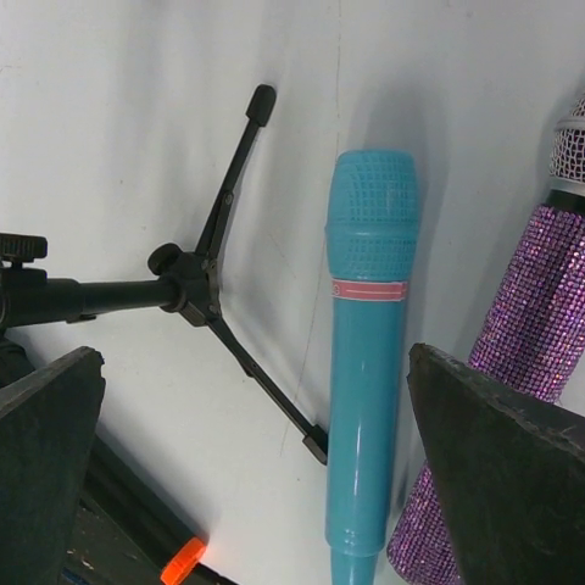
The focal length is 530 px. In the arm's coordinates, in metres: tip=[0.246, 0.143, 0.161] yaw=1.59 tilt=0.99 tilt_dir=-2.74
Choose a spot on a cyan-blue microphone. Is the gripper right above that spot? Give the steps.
Cyan-blue microphone: pixel (372, 206)
Spot straight below the gripper: (376, 330)
Gap right in the picture ≈ 0.002 m
Gap up in the picture ≈ 0.057 m
Picture right, in the arm's axes = (cos(yaw), sin(yaw)) = (cos(1.59), sin(1.59)) = (-0.019, 1.000)
Picture up, in the arm's axes = (-sin(yaw), cos(yaw)) = (-1.000, -0.019)
Move = gap right × picture right + gap up × picture up = 0.002 × (-0.019, 1.000) + 0.057 × (-1.000, -0.019) = (-0.057, 0.001) m
New position = tip + move = (0.246, 0.143) + (-0.057, 0.001) = (0.189, 0.144) m
Distance to move = √((-0.057)² + 0.001²) = 0.057 m
Lined up (within 0.02 m)? 0.057 ≥ 0.02, so no
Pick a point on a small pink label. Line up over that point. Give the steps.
Small pink label: pixel (347, 289)
Spot straight below the gripper: (376, 330)
Gap right in the picture ≈ -0.013 m
Gap up in the picture ≈ 0.019 m
Picture right, in the arm's axes = (cos(yaw), sin(yaw)) = (cos(1.59), sin(1.59)) = (-0.019, 1.000)
Picture up, in the arm's axes = (-sin(yaw), cos(yaw)) = (-1.000, -0.019)
Move = gap right × picture right + gap up × picture up = -0.013 × (-0.019, 1.000) + 0.019 × (-1.000, -0.019) = (-0.019, -0.013) m
New position = tip + move = (0.246, 0.143) + (-0.019, -0.013) = (0.227, 0.130) m
Distance to move = √((-0.019)² + (-0.013)²) = 0.023 m
Already lined up (within 0.02 m)? 0.023 ≥ 0.02, so no
